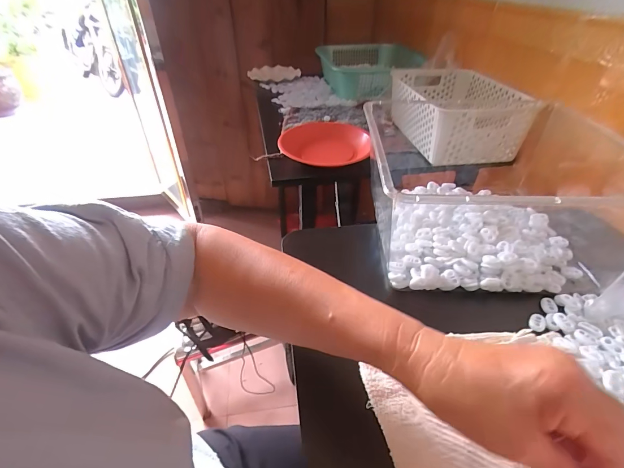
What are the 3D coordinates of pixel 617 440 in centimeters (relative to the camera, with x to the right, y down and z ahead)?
(16.0, 10.8, 17.7)

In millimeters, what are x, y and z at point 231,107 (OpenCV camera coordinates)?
(-351, -551, 1468)

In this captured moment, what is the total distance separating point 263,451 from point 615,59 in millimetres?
744

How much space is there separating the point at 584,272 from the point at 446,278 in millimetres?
178

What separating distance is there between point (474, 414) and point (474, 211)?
34.8cm

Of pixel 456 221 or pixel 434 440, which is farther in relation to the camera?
pixel 456 221

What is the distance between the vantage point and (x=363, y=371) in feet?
1.041

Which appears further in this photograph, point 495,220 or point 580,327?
point 495,220

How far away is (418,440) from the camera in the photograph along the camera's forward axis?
26.7 cm

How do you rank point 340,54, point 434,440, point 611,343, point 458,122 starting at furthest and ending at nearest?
point 340,54
point 458,122
point 611,343
point 434,440

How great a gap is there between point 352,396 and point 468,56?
0.903 m

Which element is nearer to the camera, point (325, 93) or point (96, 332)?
point (96, 332)

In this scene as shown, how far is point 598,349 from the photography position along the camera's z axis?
1.074ft

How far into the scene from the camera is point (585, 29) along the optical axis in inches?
20.87

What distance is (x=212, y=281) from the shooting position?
28.9 cm

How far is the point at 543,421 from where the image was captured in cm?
17.8

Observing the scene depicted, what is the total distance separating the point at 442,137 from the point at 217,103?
1123 millimetres

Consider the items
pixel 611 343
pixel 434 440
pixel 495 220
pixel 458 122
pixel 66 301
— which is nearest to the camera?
pixel 66 301

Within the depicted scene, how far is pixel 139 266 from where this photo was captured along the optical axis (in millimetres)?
241

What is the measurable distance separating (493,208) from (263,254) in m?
0.365

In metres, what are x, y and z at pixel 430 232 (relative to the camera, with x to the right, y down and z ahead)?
(0.160, -0.003, 0.454)

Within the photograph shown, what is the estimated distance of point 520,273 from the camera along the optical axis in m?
0.399

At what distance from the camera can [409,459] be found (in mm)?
258
